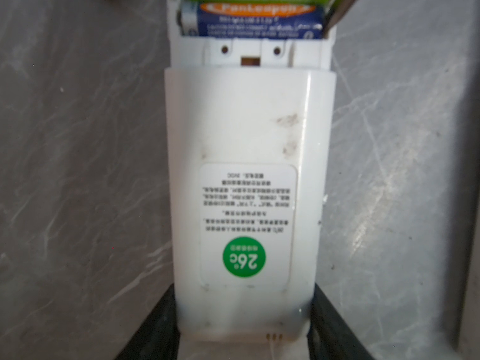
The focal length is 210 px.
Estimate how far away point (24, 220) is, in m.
0.114
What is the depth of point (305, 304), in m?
0.079
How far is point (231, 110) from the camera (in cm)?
6.5
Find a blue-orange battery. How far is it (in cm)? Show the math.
Pixel: (220, 20)
Edges: (181, 18), (322, 22)
Apparent size = √((322 - 181)² + (22 - 18)²) = 141 px
Physical size ≈ 4.2 cm
Depth = focal length × physical size / apparent size = 210 × 4.2 / 141 = 6.3 cm
